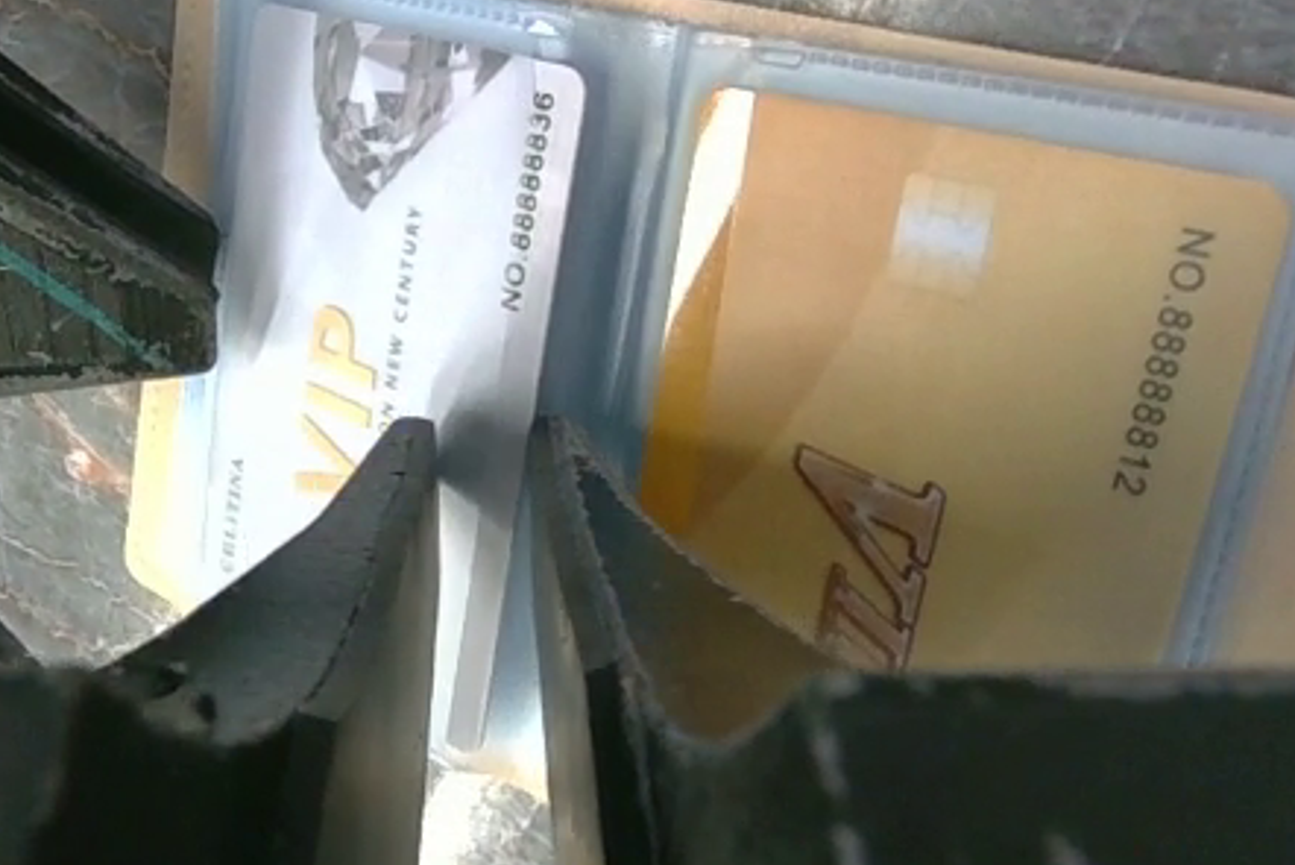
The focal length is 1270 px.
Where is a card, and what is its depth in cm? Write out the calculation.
Location: (971, 300)
Opposite edges: (662, 350), (1225, 452)
Apparent size = sqrt((1225 - 662)**2 + (452 - 350)**2) = 572 px
True size ~ 5.6 cm
Depth = focal length * true size / apparent size = 1270 * 5.6 / 572 = 12.4 cm
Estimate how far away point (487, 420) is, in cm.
15.6
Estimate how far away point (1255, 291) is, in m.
0.11
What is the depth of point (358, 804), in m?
0.07
